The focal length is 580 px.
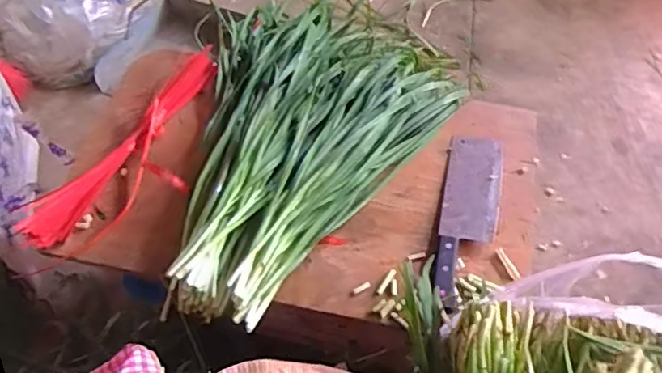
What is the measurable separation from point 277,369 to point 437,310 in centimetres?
21.2

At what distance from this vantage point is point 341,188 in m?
0.74

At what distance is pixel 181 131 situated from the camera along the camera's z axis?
33.75 inches

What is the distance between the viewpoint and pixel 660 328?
0.58m

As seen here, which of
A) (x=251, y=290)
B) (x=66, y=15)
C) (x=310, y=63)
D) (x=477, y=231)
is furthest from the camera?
(x=66, y=15)

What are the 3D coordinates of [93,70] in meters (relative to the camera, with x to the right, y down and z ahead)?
(-0.536, -0.261, 1.332)

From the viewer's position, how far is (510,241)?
74.3 centimetres

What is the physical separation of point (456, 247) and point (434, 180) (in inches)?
4.52

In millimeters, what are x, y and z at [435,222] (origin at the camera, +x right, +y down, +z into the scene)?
(136, 47, 755)

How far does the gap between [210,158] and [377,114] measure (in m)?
0.23

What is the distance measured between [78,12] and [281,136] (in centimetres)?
76.4

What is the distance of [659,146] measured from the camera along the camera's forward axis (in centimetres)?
123.1

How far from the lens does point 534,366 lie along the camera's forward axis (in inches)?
22.92

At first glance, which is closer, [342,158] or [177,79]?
[342,158]

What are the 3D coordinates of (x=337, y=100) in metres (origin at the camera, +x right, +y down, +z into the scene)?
(0.009, -0.120, 0.819)

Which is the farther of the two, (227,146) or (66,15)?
(66,15)

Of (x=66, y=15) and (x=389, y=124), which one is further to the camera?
(x=66, y=15)

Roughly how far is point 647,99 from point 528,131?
0.65 m

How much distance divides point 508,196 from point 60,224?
587 mm

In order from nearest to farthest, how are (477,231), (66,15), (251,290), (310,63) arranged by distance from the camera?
(251,290) < (477,231) < (310,63) < (66,15)

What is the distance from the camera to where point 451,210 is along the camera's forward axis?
75.9 cm

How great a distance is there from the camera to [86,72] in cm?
133.9

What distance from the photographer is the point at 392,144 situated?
2.613 ft
